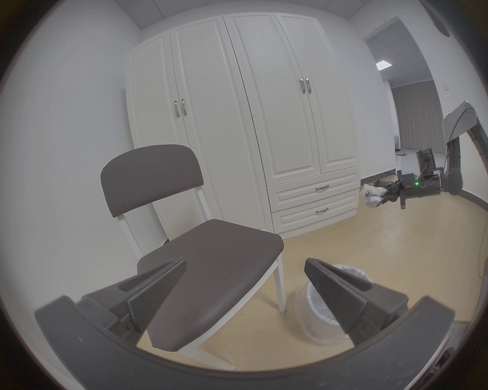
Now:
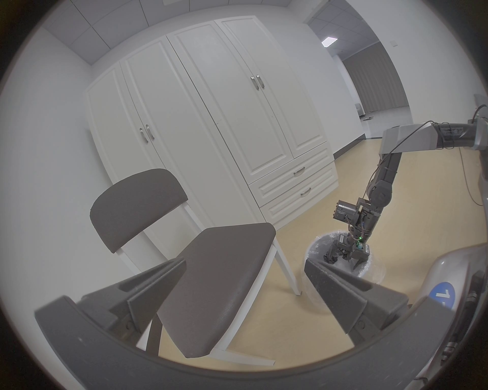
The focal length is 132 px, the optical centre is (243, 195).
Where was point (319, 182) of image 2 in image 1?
[338, 204]
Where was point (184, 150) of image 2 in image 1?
[213, 134]
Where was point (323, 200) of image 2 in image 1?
[337, 225]
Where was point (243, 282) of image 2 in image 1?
[235, 290]
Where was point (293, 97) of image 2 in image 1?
[337, 111]
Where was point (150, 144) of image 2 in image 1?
[181, 119]
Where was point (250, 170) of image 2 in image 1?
[274, 172]
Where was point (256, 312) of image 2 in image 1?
[235, 315]
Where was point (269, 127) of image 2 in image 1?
[304, 134]
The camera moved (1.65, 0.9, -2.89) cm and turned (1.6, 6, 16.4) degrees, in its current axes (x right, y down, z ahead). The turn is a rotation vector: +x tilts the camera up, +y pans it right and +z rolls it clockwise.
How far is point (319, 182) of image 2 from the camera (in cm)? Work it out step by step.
Same point in image 1: (338, 204)
Lens distortion: too large to triangulate
Depth by eye ~ 100.2 cm
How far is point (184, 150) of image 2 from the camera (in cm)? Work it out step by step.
Same point in image 1: (213, 134)
Lens distortion: small
With the camera's turn undone = (213, 134) rotated by (-1.6, -6, -16.4) degrees = (183, 149)
Parallax in x = 183 - 184 = -1 px, too small to triangulate
Depth by eye ~ 73.6 cm
